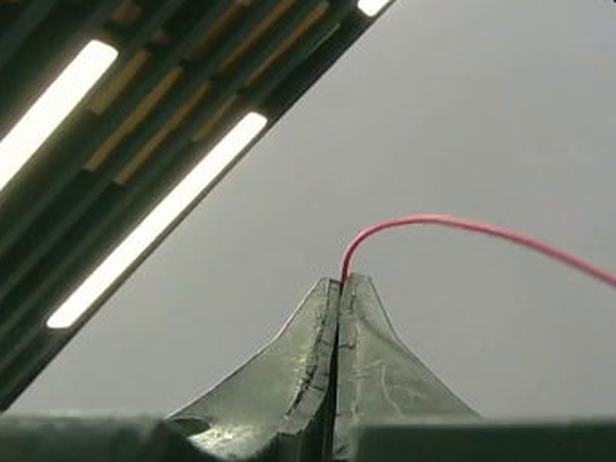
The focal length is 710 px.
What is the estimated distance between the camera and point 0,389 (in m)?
2.526

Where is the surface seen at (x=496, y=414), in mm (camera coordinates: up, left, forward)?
(-200, -206, 765)

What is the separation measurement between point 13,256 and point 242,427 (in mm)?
2245

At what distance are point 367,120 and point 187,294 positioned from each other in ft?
1.063

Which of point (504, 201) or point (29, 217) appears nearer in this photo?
point (504, 201)

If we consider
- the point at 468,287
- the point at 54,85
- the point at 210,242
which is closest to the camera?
the point at 468,287

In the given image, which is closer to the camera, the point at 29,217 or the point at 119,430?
the point at 119,430

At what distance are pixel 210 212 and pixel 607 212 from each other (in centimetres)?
49.5

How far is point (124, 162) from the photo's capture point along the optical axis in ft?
6.916

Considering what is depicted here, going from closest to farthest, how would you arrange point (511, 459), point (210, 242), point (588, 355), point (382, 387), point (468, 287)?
point (511, 459) < point (382, 387) < point (588, 355) < point (468, 287) < point (210, 242)

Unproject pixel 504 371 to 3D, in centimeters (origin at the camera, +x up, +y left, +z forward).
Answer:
(-15.4, -21.5, 76.5)

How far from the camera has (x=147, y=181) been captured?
2.267 meters

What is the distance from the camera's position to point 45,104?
1.749 m

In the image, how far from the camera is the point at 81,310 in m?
2.442

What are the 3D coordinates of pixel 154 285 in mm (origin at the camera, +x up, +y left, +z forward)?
(-71, 200, 957)

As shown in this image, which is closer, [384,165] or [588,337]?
[588,337]

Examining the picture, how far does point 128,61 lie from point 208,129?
53.2 centimetres

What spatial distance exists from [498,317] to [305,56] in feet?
5.541

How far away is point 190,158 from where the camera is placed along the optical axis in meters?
2.322

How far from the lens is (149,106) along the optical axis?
208.6 cm

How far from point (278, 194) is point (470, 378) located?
323mm

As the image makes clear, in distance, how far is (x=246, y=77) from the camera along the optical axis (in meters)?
2.163

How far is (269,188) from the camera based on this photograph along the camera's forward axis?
0.903 m
